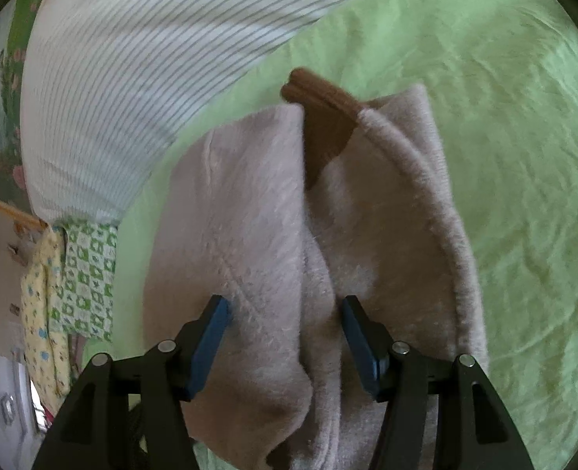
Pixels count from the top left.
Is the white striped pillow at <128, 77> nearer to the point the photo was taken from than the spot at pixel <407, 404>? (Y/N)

N.

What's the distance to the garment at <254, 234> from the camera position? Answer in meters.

Approx. 0.134 m.

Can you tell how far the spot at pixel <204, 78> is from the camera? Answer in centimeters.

Approx. 22.0 cm.

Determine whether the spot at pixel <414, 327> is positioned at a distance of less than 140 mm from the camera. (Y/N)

Y.

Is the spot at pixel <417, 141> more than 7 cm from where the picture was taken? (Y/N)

Y.

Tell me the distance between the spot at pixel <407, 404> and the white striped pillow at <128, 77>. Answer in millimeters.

Approx. 351 mm.

